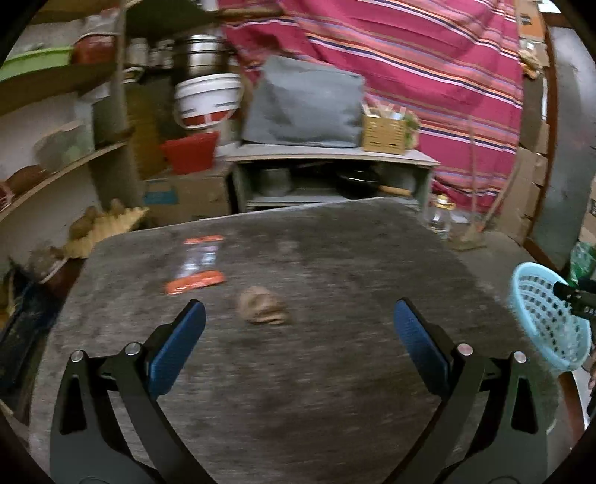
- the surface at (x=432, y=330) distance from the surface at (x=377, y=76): 1.186 m
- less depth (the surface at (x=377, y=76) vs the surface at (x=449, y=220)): the surface at (x=377, y=76)
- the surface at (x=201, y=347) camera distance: 0.225 m
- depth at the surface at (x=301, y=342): 0.233 m
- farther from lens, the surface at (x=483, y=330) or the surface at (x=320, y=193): the surface at (x=320, y=193)
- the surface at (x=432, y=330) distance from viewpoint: 0.076 m
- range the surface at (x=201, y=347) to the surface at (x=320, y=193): 0.810 m
